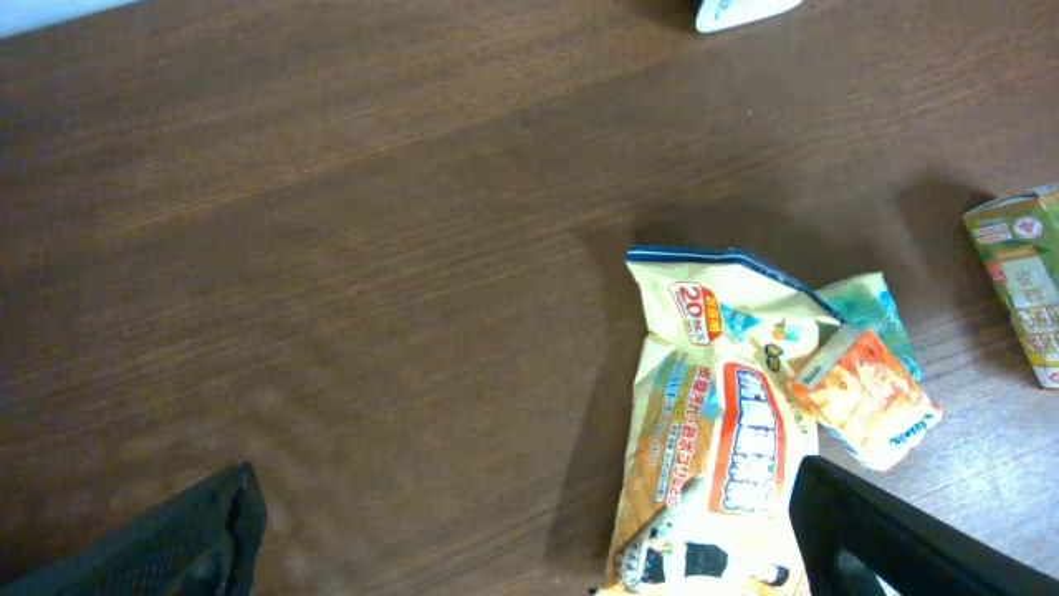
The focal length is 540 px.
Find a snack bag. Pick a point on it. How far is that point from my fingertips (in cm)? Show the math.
Where the fingertips would meet: pixel (526, 489), depth ≈ 9.5 cm
Snack bag: pixel (722, 432), depth ≈ 29.4 cm
Forward = object depth − fingertip depth = 29.4 − 9.5 = 19.9 cm
Right of the fingertips ≈ 10.5 cm
Down from the fingertips ≈ 3.9 cm
Distance = √(forward² + right² + down²) = √(19.9² + 10.5² + 3.9²) = 22.8 cm
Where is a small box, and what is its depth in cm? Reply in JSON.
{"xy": [1013, 224], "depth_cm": 34.7}
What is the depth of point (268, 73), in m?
0.354
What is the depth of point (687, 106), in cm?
37.2
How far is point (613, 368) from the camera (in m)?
0.350
